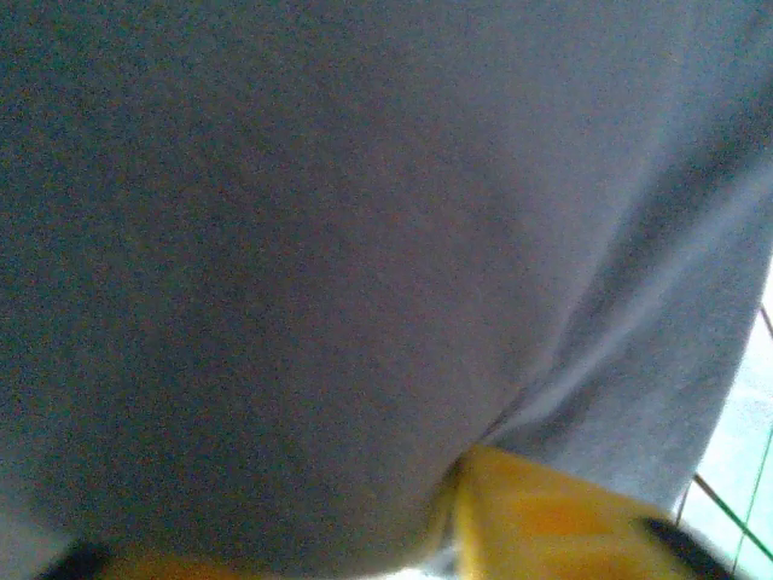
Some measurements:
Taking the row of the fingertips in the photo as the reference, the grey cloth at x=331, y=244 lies above it.
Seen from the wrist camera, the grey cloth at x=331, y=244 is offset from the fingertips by 9 millimetres left.
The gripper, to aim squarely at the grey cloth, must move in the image up.
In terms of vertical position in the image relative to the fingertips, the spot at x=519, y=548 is further down.
